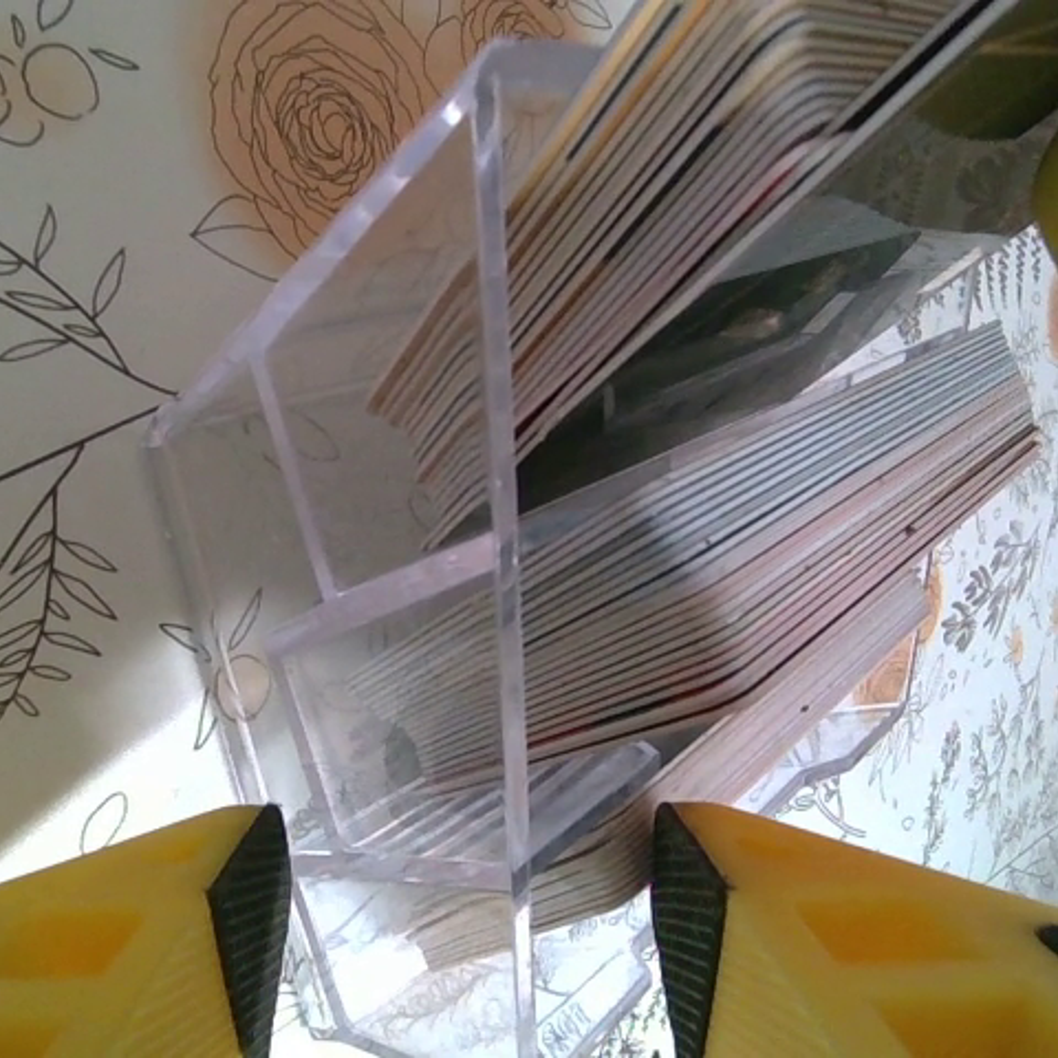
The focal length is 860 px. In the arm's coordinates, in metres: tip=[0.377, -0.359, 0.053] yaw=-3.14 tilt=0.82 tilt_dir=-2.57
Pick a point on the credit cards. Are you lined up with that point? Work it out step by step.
Credit cards: at (706, 552)
Where the gripper would land, going straight down: (464, 844)
Offset right in the picture ~ 0.003 m
Offset up in the picture ~ 0.033 m
Picture right, in the arm's axes = (cos(yaw), sin(yaw)) = (cos(-3.14), sin(-3.14)) = (-1.000, -0.002)
Picture up, in the arm's axes = (-sin(yaw), cos(yaw)) = (0.002, -1.000)
Move = offset right * picture right + offset up * picture up = 0.003 * (-1.000, -0.002) + 0.033 * (0.002, -1.000) = (-0.003, -0.033) m
Target = tip + move = (0.377, -0.359) + (-0.003, -0.033) = (0.374, -0.392) m
Length of the move = sqrt((-0.003)**2 + (-0.033)**2) = 0.033 m
Lined up (within 0.02 m)? 0.033 >= 0.02, so no
